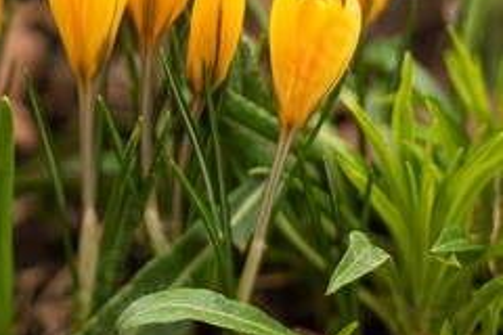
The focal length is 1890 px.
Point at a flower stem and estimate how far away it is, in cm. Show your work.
Pixel: (86, 202)
Opposite edges: (84, 321), (89, 80)
Apparent size = √((89 − 84)² + (321 − 80)²) = 241 px
True size ≈ 5.2 cm
Distance = focal length × true size ÷ apparent size = 1890 × 5.2 ÷ 241 = 40.8 cm
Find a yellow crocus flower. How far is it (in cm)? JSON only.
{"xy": [302, 78], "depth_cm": 36.9}
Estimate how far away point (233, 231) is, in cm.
40.2
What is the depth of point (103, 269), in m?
0.406
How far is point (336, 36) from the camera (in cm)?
36.2
